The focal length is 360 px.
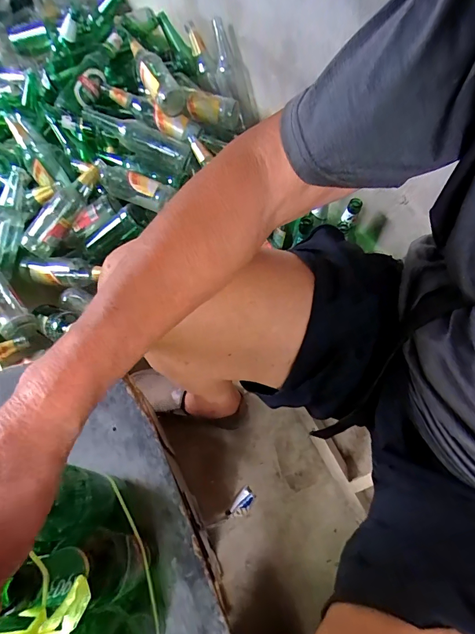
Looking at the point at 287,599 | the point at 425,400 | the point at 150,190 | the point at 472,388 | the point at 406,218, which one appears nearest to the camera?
the point at 472,388

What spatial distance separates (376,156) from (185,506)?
0.48m

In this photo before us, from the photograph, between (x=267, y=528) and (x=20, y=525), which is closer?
(x=20, y=525)

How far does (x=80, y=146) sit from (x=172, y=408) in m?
0.73

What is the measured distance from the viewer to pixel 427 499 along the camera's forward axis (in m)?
0.37

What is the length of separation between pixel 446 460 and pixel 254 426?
488 millimetres

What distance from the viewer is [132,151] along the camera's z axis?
3.025 feet

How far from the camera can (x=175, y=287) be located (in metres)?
0.26

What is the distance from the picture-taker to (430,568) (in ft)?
1.02

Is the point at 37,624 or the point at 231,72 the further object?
the point at 231,72

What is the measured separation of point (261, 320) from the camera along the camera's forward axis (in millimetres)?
358

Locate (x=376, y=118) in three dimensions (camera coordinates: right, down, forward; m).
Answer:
(0.094, -0.134, 0.243)

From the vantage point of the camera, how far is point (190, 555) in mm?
472

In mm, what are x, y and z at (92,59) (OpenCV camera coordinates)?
(-364, -648, 908)

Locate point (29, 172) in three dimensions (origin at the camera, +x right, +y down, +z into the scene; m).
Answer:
(-0.533, -0.369, 0.926)

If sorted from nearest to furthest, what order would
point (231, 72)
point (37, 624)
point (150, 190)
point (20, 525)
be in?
point (20, 525) < point (37, 624) < point (150, 190) < point (231, 72)

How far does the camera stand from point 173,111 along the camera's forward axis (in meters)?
0.87

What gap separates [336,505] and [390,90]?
0.71 meters

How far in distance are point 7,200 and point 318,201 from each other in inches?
34.48

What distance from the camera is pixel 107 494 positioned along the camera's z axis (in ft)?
1.39

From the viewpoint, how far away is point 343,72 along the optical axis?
0.25m

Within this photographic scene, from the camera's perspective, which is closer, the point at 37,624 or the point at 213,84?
the point at 37,624

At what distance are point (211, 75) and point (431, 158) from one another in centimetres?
97.9
